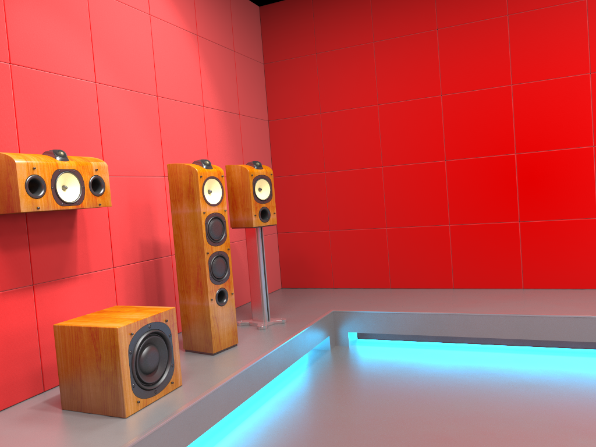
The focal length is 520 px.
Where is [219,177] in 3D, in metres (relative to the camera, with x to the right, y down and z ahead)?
(-0.43, -0.25, 2.83)

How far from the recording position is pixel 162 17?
3297mm

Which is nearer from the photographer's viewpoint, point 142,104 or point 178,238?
point 178,238

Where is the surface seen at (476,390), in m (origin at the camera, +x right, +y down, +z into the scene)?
(0.92, 0.86, 2.64)

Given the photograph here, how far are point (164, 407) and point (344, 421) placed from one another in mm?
839

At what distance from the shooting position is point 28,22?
2.40m

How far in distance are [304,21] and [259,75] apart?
0.59 m

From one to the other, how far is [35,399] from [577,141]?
3650 millimetres

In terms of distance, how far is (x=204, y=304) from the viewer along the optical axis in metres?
2.75

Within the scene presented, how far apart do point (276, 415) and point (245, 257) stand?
1729 mm

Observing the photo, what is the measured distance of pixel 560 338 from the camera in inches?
119

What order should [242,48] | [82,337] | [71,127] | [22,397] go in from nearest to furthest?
[82,337] < [22,397] < [71,127] < [242,48]

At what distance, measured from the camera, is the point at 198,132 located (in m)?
3.60

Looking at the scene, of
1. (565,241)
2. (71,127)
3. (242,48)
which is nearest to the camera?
(71,127)

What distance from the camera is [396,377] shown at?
9.57 feet

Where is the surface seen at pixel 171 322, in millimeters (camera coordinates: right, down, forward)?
(-558, 440, 2287)

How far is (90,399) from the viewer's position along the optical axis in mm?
2077

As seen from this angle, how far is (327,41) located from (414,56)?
743 mm

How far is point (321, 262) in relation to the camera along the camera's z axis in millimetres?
4475

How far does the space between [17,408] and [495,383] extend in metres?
2.29

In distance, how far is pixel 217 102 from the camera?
384 centimetres

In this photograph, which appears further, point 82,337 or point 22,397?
point 22,397

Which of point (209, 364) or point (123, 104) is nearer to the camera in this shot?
point (209, 364)
